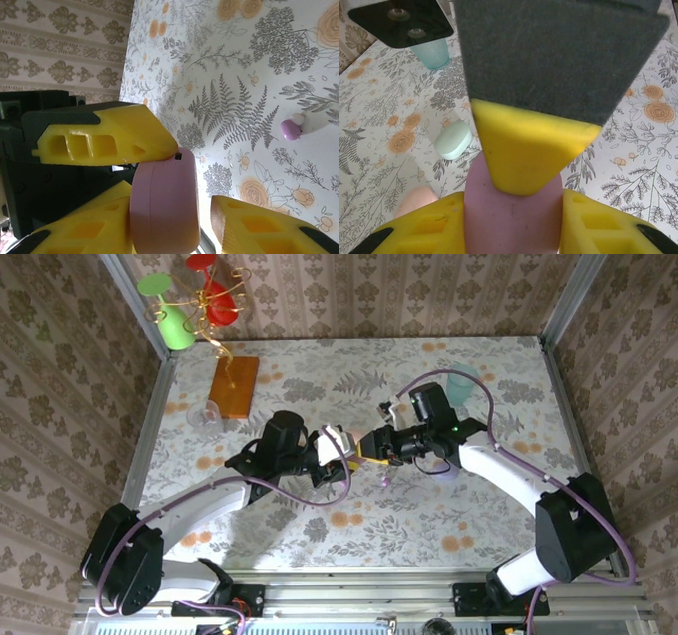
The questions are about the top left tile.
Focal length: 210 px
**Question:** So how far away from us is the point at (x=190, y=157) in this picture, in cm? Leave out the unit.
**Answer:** 9.4

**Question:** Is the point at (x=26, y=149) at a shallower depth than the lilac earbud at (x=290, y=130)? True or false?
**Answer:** true

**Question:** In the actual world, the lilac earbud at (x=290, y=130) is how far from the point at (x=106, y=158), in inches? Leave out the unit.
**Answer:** 7.1

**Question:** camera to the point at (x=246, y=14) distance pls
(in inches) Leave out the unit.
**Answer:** 10.1

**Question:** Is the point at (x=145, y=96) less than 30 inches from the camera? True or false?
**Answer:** true

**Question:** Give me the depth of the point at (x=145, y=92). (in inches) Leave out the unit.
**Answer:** 19.4

